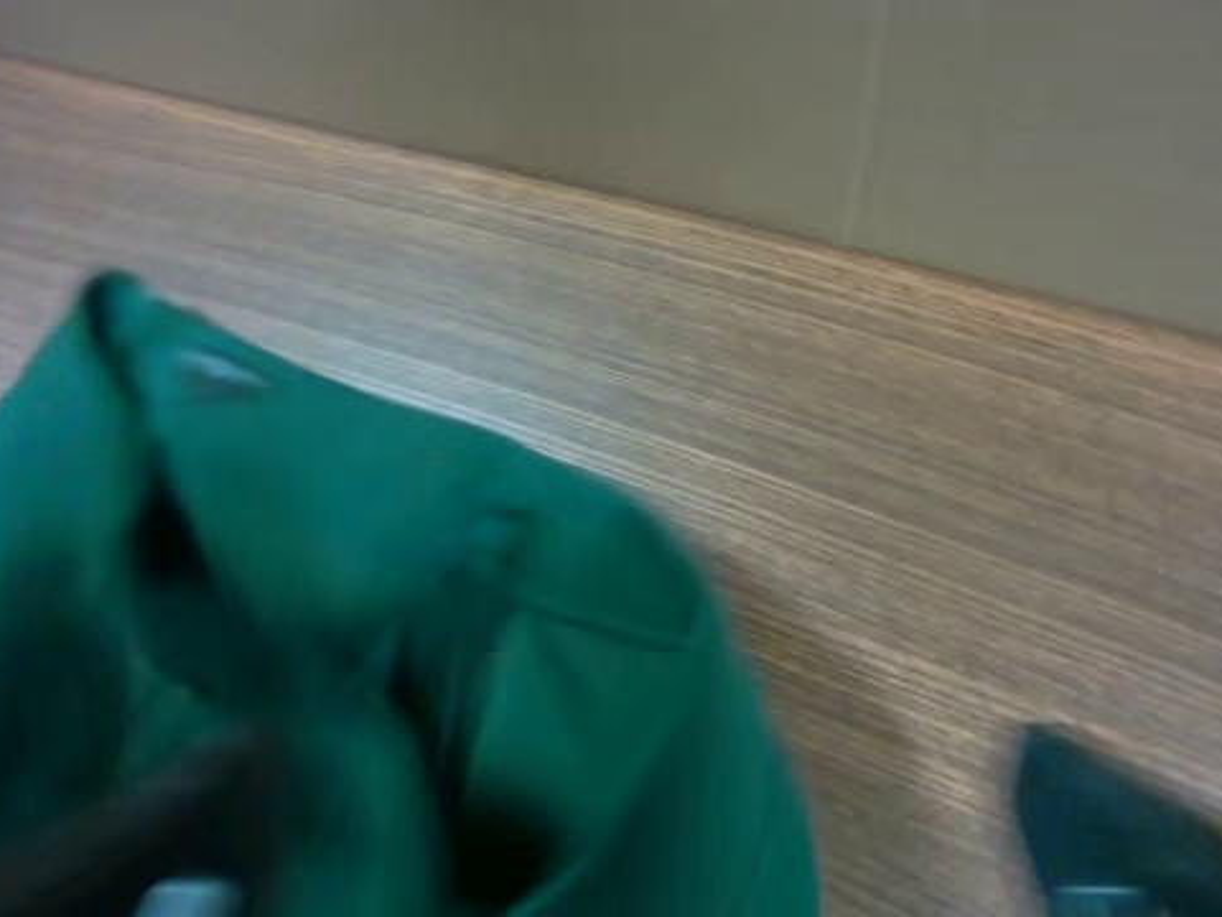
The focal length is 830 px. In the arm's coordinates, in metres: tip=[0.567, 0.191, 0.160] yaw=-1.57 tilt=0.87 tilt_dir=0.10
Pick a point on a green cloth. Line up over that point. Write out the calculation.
Green cloth: at (225, 548)
Spot straight below the gripper: (726, 808)
Gap right in the image ≈ -0.170 m
Gap up in the image ≈ 0.081 m
Image right, in the arm's axes = (cos(yaw), sin(yaw)) = (cos(-1.57), sin(-1.57)) = (0.001, -1.000)
Image up, in the arm's axes = (-sin(yaw), cos(yaw)) = (1.000, 0.001)
Move = gap right × image right + gap up × image up = -0.170 × (0.001, -1.000) + 0.081 × (1.000, 0.001) = (0.081, 0.170) m
New position = tip + move = (0.567, 0.191) + (0.081, 0.170) = (0.648, 0.361) m
Length of the move = √(0.081² + 0.170²) = 0.188 m
Lined up before the move (within 0.02 m)? 0.188 ≥ 0.02, so no
